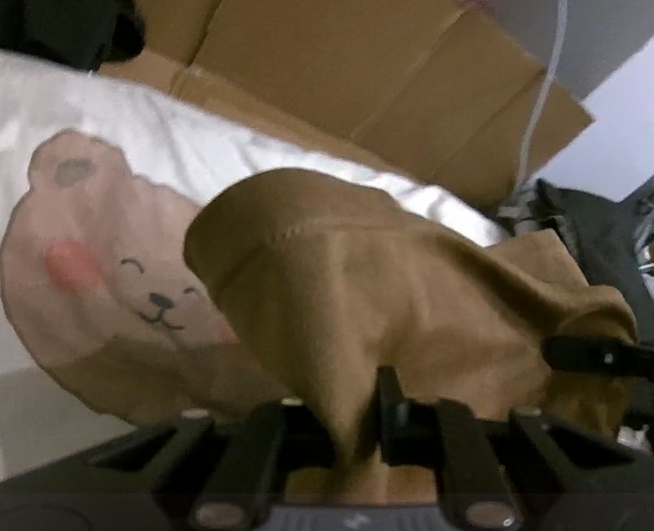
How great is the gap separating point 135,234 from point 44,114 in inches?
4.82

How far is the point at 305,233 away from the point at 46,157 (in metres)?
0.233

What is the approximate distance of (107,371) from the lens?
0.215 metres

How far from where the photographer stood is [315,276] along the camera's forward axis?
0.122 m

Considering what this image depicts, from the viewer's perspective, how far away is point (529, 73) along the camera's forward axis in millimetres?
452

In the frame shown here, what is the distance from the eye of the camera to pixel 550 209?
539mm

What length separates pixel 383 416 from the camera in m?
0.104

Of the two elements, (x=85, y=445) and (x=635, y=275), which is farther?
(x=635, y=275)

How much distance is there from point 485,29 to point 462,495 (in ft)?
1.562

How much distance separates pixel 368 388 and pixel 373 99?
433mm

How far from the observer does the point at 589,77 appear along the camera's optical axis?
47.7cm

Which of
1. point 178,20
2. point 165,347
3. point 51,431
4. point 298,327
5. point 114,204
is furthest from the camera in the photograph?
point 178,20

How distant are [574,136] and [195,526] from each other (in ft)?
1.992

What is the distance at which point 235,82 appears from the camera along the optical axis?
46.1 centimetres

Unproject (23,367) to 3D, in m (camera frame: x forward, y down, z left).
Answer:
(0.190, 0.051, 0.154)

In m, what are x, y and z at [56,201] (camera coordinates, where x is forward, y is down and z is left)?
(0.251, -0.040, 0.171)

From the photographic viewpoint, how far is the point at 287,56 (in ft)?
1.446

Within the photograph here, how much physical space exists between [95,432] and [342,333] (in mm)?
155

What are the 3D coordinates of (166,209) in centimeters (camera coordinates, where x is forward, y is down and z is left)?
(30.0, -3.8, 11.1)

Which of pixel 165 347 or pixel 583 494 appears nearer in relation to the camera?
pixel 583 494

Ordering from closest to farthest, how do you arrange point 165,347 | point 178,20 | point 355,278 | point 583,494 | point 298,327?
1. point 583,494
2. point 298,327
3. point 355,278
4. point 165,347
5. point 178,20

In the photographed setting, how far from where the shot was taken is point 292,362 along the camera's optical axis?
114 millimetres

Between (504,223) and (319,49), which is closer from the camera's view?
(319,49)
